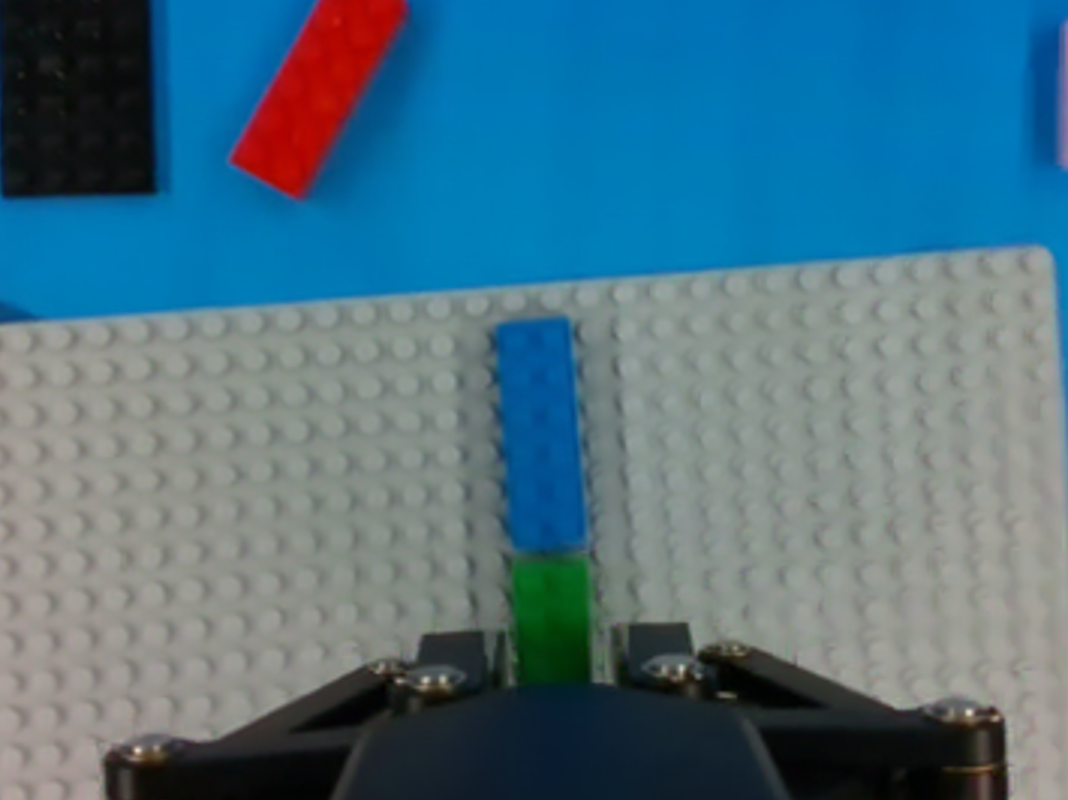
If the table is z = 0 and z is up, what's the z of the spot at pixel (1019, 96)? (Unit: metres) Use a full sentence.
Measured up from the table, the spot at pixel (1019, 96) is at 0.000 metres.
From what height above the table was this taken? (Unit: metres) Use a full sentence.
The camera is 0.293 metres above the table.
